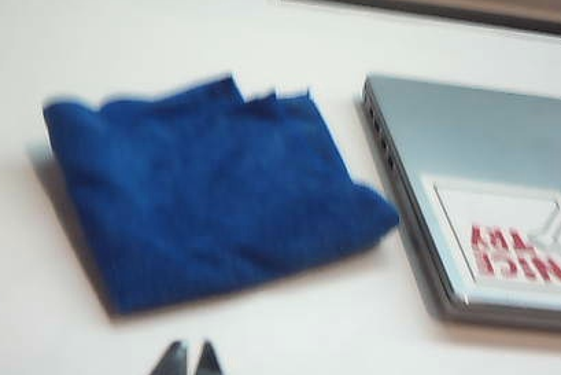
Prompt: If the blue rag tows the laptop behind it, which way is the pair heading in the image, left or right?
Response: left

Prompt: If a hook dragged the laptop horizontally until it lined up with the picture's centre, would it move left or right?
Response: left

